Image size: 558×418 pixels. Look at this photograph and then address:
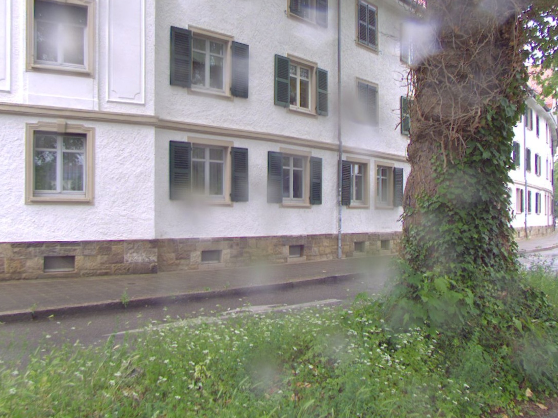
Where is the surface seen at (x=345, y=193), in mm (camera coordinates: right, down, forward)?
(2302, -525, 17944)

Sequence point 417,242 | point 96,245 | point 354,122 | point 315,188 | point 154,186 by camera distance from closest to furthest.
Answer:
point 417,242, point 96,245, point 154,186, point 315,188, point 354,122

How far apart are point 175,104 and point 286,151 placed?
13.6ft

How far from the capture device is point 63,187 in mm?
12116

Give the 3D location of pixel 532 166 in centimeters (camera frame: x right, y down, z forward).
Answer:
(1858, -303, 3845)

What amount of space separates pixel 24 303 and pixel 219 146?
24.1 ft

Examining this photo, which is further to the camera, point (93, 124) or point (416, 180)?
point (93, 124)

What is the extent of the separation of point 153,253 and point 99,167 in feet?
7.93

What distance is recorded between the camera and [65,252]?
38.0 feet

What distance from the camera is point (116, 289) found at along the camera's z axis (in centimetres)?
985

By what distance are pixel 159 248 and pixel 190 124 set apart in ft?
10.9

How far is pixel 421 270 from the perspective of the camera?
15.9 ft

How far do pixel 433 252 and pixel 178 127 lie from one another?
9777mm

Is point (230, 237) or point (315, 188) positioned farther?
point (315, 188)

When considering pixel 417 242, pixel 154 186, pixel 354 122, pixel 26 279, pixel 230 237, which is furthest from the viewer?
pixel 354 122

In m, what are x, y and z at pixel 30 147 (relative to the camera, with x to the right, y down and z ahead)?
(-5.72, -1.36, 11.32)

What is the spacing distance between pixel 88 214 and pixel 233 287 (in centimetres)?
405

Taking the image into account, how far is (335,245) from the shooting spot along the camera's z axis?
1766 cm

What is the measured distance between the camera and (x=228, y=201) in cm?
1436

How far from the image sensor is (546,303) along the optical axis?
6950mm

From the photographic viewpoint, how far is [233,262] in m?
14.4

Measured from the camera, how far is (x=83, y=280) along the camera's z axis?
1139 cm
